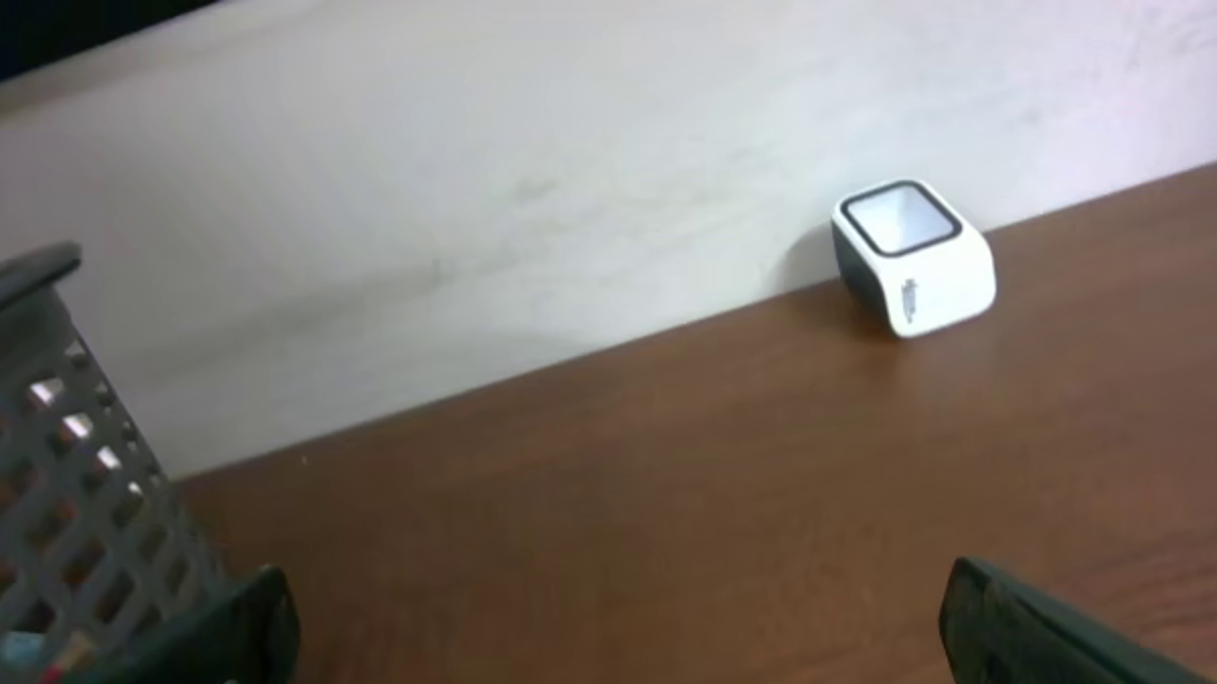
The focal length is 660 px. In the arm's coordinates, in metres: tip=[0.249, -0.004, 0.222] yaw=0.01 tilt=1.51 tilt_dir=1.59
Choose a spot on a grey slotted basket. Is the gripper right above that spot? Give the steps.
Grey slotted basket: pixel (98, 563)
Where the gripper would land: below the picture
Offset right in the picture ≈ -0.273 m
Offset up in the picture ≈ 0.148 m
Picture right, in the arm's axes = (cos(yaw), sin(yaw)) = (cos(0.01), sin(0.01)) = (1.000, 0.010)
Picture up, in the arm's axes = (-sin(yaw), cos(yaw)) = (-0.010, 1.000)
Move = offset right × picture right + offset up × picture up = -0.273 × (1.000, 0.010) + 0.148 × (-0.010, 1.000) = (-0.274, 0.145) m
Target = tip + move = (0.249, -0.004) + (-0.274, 0.145) = (-0.025, 0.141) m
Distance to move = √((-0.274)² + 0.145²) = 0.310 m
Lined up (within 0.02 m)? 0.310 ≥ 0.02, so no
